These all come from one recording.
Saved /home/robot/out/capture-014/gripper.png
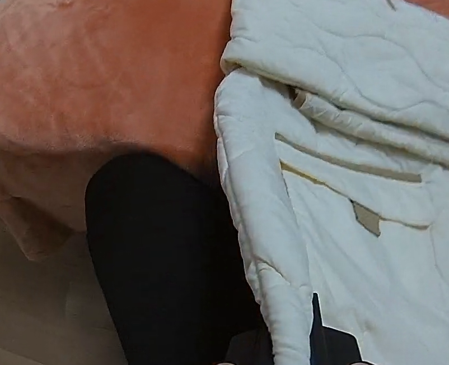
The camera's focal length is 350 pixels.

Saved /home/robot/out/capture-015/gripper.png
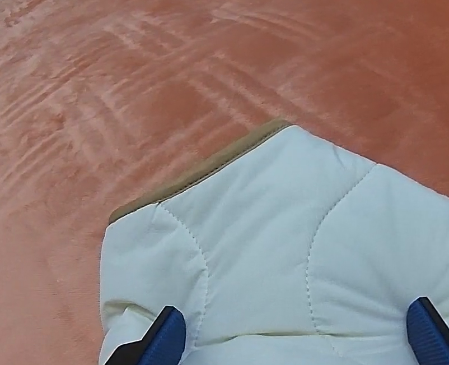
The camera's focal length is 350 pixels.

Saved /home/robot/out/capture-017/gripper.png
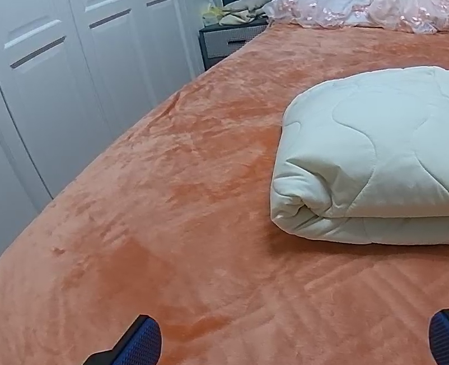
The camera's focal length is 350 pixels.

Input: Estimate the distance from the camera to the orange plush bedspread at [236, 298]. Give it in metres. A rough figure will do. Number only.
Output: 0.30
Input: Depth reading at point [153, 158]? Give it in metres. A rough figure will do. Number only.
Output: 0.57
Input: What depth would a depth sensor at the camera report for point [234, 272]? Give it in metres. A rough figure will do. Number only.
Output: 0.33
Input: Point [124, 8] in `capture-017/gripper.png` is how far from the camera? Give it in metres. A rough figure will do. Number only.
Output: 1.37
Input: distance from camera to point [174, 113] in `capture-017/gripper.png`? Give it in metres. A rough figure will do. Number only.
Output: 0.72
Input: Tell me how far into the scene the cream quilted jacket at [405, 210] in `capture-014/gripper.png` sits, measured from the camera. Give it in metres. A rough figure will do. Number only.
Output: 0.23
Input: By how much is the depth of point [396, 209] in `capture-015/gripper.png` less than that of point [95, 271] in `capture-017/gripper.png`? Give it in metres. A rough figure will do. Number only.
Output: 0.26
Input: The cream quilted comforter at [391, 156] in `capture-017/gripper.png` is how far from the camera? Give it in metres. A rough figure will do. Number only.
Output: 0.28
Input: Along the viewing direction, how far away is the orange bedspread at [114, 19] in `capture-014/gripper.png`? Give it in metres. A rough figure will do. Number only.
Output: 0.35
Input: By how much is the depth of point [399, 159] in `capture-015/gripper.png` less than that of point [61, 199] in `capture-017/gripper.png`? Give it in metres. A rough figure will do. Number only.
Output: 0.36
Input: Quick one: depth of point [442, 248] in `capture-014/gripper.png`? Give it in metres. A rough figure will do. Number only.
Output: 0.22
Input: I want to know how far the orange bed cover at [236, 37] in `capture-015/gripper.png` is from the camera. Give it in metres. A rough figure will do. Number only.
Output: 0.28
